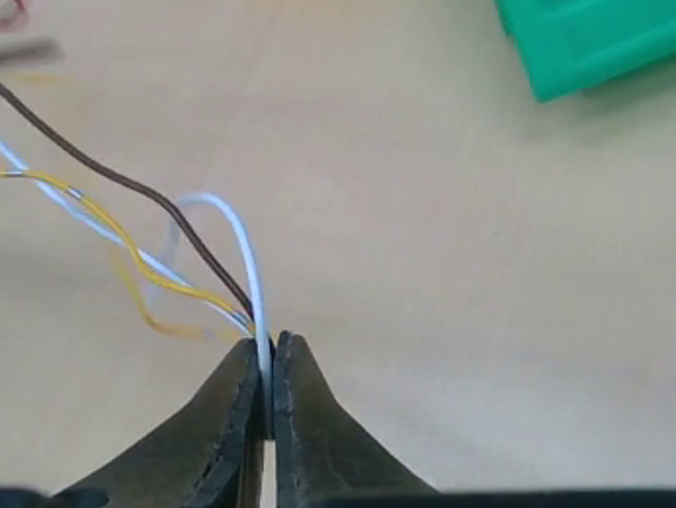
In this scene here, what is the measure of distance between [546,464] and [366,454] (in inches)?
6.77

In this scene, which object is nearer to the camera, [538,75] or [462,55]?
[538,75]

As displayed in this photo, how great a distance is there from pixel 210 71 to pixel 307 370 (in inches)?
11.30

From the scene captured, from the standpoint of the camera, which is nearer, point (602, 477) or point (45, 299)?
point (602, 477)

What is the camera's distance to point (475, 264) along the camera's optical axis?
28.2 centimetres

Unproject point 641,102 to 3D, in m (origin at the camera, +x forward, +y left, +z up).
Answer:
(0.284, -0.110, 0.055)

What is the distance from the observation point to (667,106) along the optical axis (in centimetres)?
27.9

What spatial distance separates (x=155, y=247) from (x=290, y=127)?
0.267ft

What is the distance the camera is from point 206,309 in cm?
32.1

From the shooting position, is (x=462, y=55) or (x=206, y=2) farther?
(x=206, y=2)

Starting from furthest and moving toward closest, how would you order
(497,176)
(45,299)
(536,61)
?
1. (45,299)
2. (497,176)
3. (536,61)

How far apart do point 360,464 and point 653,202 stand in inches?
8.39

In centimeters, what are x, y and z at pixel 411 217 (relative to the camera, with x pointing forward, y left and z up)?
(30.1, -2.8, 1.4)

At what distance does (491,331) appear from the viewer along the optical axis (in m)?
0.270

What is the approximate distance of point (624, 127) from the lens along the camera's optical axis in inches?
11.12

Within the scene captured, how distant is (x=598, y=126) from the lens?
28.7cm

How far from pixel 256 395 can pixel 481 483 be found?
158 millimetres

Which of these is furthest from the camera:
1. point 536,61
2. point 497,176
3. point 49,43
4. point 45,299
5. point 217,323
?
point 49,43

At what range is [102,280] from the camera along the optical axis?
1.152 ft

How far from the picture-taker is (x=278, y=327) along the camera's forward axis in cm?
30.3

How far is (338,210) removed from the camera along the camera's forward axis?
12.44 inches

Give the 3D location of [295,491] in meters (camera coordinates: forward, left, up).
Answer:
(0.076, 0.004, -0.024)

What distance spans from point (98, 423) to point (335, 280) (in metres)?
0.117
